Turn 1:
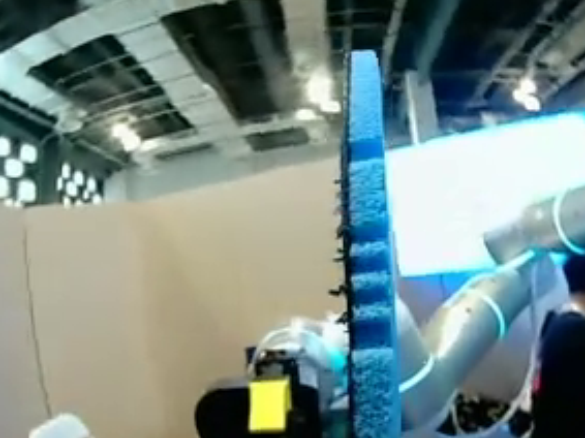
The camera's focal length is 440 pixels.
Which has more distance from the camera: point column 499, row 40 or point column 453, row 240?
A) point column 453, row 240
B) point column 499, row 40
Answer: B)
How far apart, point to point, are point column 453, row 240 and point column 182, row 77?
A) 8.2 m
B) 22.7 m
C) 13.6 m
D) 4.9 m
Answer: D)
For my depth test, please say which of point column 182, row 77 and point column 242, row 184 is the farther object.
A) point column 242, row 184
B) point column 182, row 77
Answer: B)
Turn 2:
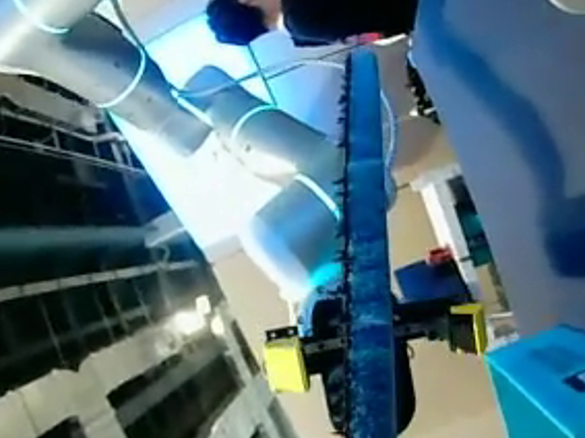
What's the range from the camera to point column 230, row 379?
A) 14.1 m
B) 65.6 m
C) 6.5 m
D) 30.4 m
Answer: C)
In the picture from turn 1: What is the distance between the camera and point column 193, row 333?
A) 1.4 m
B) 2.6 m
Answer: B)
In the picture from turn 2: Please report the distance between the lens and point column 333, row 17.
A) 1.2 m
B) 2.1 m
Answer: A)
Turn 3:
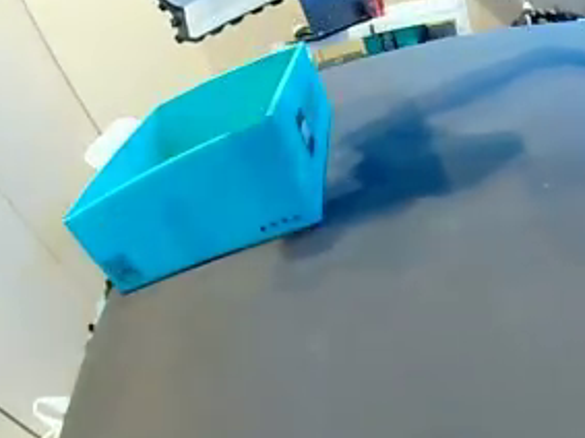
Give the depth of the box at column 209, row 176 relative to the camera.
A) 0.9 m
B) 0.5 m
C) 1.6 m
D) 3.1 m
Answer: B)
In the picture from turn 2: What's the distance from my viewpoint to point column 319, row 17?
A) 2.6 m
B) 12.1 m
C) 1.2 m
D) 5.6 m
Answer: C)
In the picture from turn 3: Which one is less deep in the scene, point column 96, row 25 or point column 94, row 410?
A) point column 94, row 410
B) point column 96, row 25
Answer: A)
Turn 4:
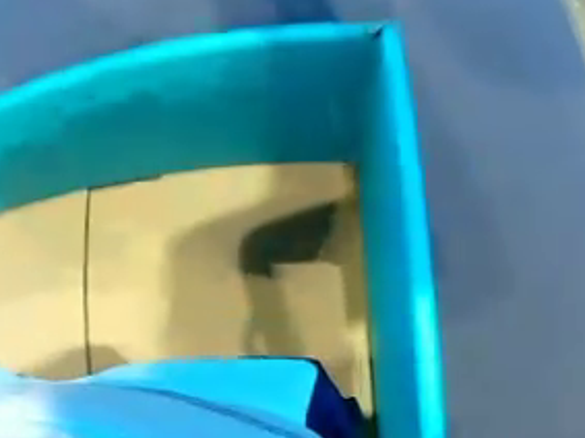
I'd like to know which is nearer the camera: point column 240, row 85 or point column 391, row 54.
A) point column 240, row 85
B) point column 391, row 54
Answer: B)
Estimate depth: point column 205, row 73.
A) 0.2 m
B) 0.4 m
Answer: A)
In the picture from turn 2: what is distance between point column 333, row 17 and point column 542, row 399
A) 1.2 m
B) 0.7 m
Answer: A)
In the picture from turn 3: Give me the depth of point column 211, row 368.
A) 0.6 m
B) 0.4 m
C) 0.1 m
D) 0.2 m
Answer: B)
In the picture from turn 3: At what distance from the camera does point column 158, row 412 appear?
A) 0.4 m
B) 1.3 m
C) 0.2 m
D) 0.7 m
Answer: A)
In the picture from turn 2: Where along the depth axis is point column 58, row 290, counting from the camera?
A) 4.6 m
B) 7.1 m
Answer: A)
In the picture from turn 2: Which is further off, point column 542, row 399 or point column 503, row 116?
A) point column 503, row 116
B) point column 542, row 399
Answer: A)
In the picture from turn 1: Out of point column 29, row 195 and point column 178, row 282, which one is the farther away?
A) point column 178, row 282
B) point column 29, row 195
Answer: B)
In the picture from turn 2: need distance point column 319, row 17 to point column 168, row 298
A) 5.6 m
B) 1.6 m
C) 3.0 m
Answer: A)
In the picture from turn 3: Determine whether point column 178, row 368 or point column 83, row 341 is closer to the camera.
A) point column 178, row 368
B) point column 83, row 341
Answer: A)
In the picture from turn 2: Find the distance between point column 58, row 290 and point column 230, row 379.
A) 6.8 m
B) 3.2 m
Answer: B)
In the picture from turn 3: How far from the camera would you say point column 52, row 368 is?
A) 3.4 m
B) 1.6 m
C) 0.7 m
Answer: B)
